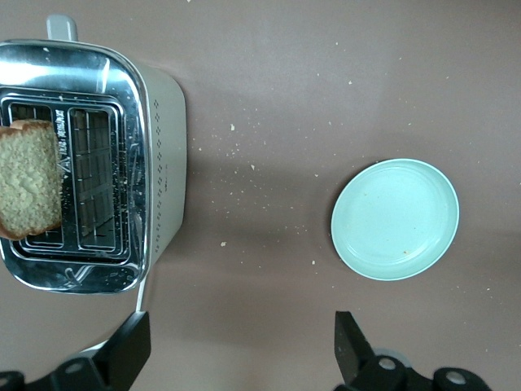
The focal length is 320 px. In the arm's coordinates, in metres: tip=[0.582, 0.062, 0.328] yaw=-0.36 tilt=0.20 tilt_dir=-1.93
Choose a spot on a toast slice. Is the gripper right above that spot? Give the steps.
Toast slice: at (29, 175)
Spot straight below the gripper: (256, 177)
Error right in the picture ≈ -0.202 m
Error up in the picture ≈ 0.049 m
Picture right, in the arm's axes = (cos(yaw), sin(yaw)) = (cos(-0.36), sin(-0.36)) = (0.936, -0.352)
Picture up, in the arm's axes = (-sin(yaw), cos(yaw)) = (0.352, 0.936)
Move = error right × picture right + error up × picture up = -0.202 × (0.936, -0.352) + 0.049 × (0.352, 0.936) = (-0.172, 0.117) m
New position = tip + move = (0.582, 0.062) + (-0.172, 0.117) = (0.410, 0.179) m
Distance to move = √((-0.172)² + 0.117²) = 0.208 m
Lined up (within 0.02 m)? 0.208 ≥ 0.02, so no
